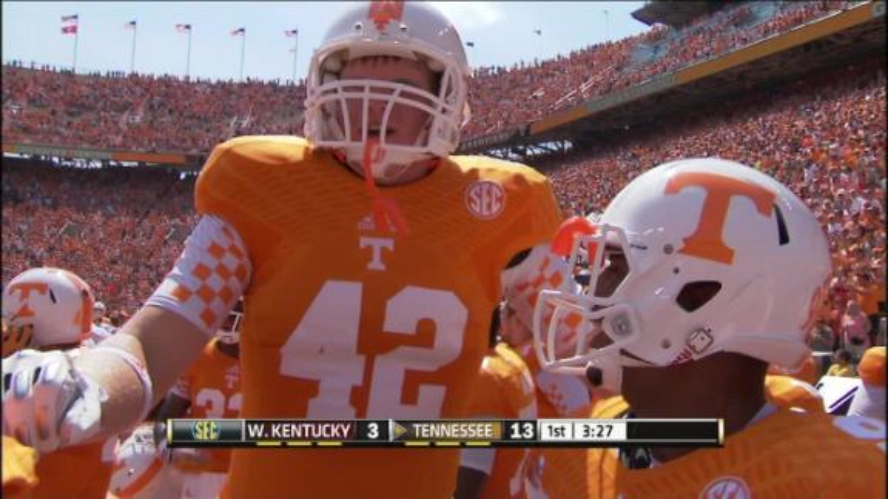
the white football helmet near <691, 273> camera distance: 1.51m
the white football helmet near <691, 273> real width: 0.21m
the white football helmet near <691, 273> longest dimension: 0.32m
